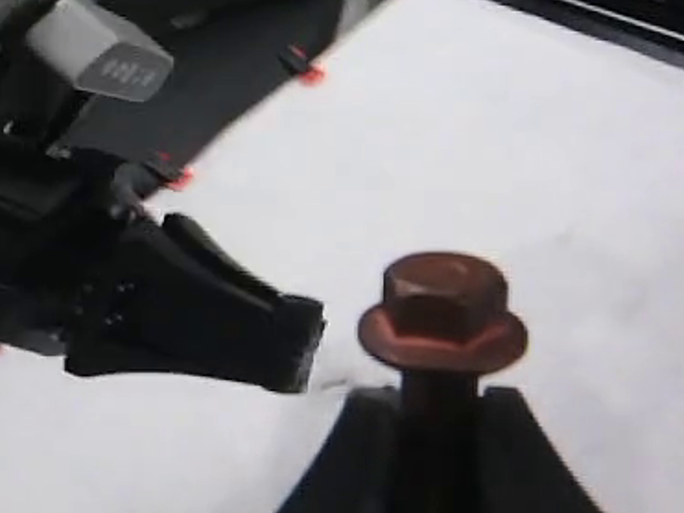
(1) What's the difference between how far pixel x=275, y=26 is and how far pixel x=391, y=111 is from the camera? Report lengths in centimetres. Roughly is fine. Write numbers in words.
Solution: Ninety-one centimetres
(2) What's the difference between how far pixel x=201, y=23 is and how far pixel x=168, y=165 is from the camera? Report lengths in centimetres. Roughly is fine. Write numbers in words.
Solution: Ninety-six centimetres
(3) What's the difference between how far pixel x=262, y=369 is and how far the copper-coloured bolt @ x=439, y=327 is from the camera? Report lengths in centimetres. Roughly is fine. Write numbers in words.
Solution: Twenty centimetres
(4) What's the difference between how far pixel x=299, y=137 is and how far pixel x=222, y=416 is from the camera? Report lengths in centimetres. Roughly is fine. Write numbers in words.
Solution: Sixteen centimetres
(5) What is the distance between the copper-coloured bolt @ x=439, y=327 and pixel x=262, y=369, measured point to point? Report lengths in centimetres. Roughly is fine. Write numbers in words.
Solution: Twenty-one centimetres
